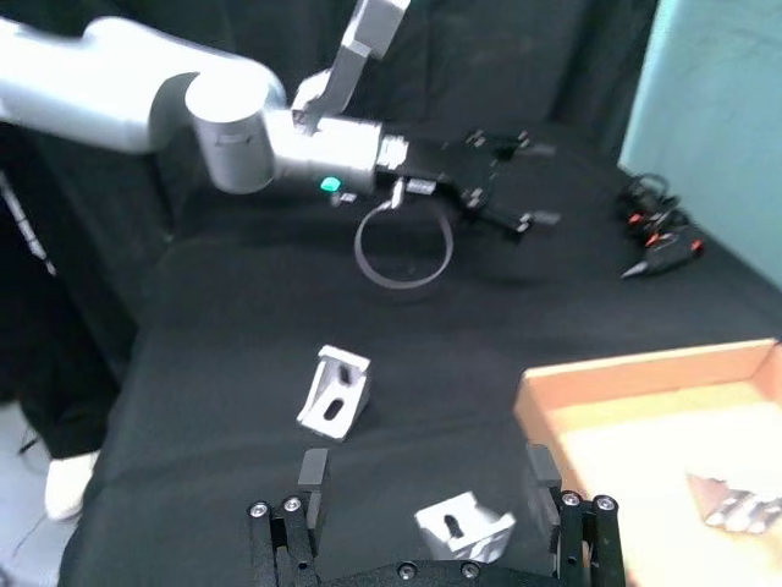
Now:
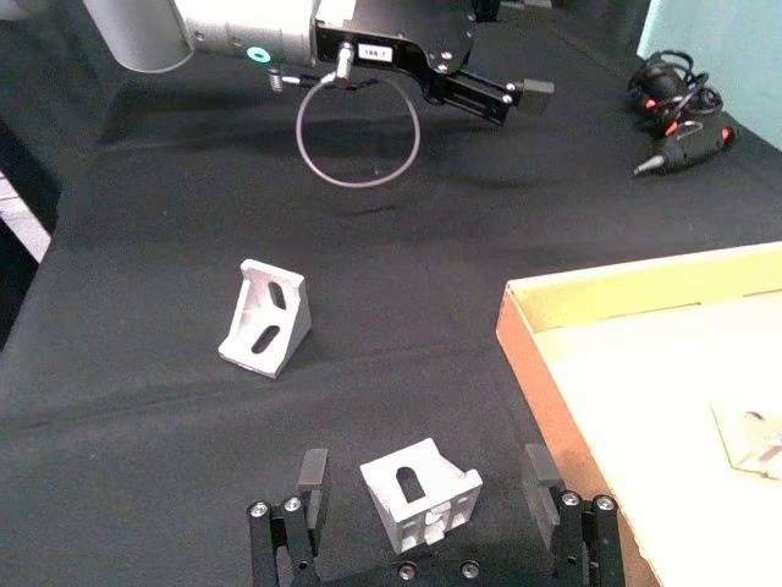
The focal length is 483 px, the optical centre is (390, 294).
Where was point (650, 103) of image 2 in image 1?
[634, 218]
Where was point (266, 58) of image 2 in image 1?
[335, 187]
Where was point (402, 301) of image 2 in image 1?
[439, 381]
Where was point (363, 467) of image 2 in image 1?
[417, 515]
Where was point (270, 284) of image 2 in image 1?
[340, 367]
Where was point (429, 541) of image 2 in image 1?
hidden
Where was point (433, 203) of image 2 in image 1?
[459, 298]
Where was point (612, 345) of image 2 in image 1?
[608, 421]
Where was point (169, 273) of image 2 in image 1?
[249, 351]
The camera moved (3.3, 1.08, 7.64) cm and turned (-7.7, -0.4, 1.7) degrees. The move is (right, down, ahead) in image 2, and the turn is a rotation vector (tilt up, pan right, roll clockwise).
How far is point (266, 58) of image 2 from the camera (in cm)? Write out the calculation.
Match in image 1: (335, 187)
Lens distortion: small
With the camera's turn undone = (335, 187) rotated by (7.7, 0.4, -1.7) degrees = (332, 118)
Parallax in x = 332 - 266 = 66 px
Pixels from centre = 332 - 390 = -58 px
Depth = (focal length · move right - pixels from centre · move ahead) / parallax = (483 · 3.3 - (-58) · 7.64) / 66 = (1593.9 - (-443.12)) / 66 = 2037.02 / 66 = 30.9 cm
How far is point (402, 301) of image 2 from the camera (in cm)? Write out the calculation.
Match in image 1: (439, 381)
Lens distortion: small
With the camera's turn undone = (439, 381) rotated by (7.7, 0.4, -1.7) degrees = (443, 314)
Parallax in x = 443 - 402 = 41 px
Pixels from centre = 443 - 390 = 53 px
Depth = (focal length · move right - pixels from centre · move ahead) / parallax = (483 · 3.3 - 53 · 7.64) / 41 = (1593.9 - 404.92) / 41 = 1188.98 / 41 = 29.0 cm
